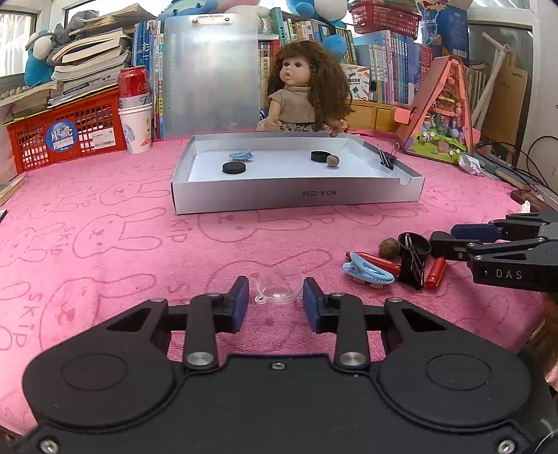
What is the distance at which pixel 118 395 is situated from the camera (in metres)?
0.04

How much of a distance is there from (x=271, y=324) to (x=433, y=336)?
0.11 metres

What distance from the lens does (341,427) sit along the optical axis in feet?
0.12

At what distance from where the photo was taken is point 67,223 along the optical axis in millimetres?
235

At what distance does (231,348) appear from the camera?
136 millimetres

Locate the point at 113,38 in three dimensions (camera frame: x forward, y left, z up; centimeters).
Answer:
(37.2, 35.6, 39.1)

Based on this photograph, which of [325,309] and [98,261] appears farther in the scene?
[98,261]

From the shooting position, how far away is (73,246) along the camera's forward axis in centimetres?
20.1

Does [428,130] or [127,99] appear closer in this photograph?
[127,99]

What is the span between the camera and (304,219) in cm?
26.0

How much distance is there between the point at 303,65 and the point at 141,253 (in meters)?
0.46

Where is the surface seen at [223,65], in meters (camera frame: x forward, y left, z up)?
(0.514, 0.126, 0.357)

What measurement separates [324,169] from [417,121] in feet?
0.91

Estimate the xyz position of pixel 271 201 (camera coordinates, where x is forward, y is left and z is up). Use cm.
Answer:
(26.8, 0.7, 2.0)

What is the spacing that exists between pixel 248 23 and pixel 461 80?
499mm

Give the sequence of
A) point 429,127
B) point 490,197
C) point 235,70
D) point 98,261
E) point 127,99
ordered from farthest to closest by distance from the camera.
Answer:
point 235,70 > point 429,127 > point 127,99 > point 490,197 > point 98,261

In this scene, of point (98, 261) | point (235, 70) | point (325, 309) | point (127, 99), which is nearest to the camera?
point (325, 309)

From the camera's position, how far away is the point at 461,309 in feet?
0.51

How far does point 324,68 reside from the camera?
17.67 inches

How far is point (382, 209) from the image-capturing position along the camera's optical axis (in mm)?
287

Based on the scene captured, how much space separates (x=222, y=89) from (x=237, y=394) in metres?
0.61

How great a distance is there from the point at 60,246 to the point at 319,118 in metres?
0.51
